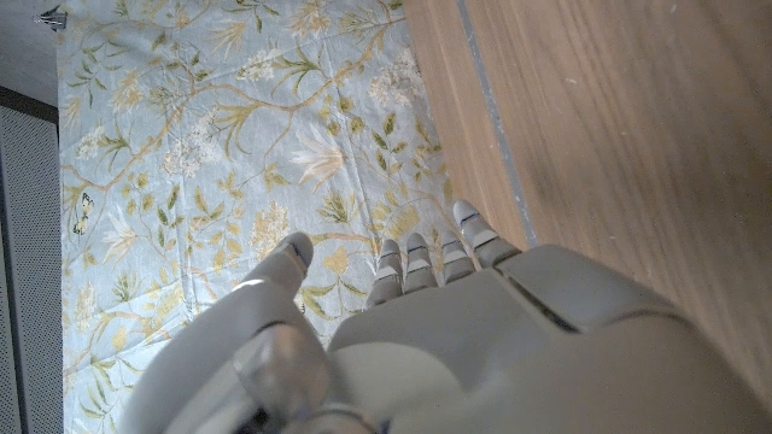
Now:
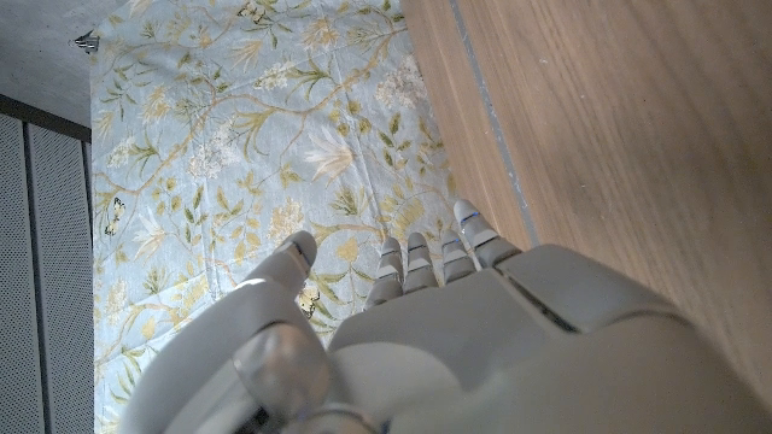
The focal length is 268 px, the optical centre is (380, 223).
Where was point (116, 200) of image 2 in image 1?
[84, 196]
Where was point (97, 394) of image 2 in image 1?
[66, 406]
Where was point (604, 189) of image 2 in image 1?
[644, 251]
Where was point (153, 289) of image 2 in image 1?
[124, 296]
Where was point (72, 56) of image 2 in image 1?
[40, 32]
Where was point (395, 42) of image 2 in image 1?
[391, 33]
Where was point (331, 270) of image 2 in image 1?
[317, 282]
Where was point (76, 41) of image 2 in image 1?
[41, 17]
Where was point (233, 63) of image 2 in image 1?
[213, 47]
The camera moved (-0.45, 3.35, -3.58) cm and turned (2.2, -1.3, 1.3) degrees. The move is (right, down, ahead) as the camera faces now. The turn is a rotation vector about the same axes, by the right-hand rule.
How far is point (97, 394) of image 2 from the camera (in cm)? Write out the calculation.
Match in image 1: (66, 406)
Lens distortion: small, but non-square pixels can throw off triangulation
Estimated depth ≈ 55.8 cm
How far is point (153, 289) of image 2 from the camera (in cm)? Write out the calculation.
Match in image 1: (124, 296)
Lens distortion: small
With the camera's turn undone = (124, 296) rotated by (-2.2, 1.3, -1.3) degrees = (134, 311)
Parallax in y = 311 - 289 = 22 px
Pixels from centre = 311 - 223 = 88 px
Depth = (focal length * move down - pixels from centre * move ahead) / parallax = (268 * 3.35 - 88 * (-3.58)) / 22 = (897.8 - (-315.04)) / 22 = 1212.84 / 22 = 55.1 cm
